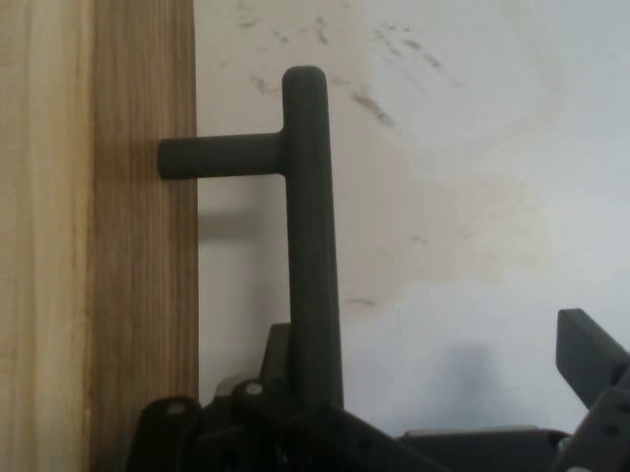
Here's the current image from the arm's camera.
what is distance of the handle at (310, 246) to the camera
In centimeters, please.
16.7 centimeters
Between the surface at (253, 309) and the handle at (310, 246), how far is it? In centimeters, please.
9.0 centimeters
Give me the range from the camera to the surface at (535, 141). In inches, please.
10.1 inches
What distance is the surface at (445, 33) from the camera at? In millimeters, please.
267 millimeters
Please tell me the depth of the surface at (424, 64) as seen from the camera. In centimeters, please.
26.5 centimeters
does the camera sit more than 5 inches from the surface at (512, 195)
yep
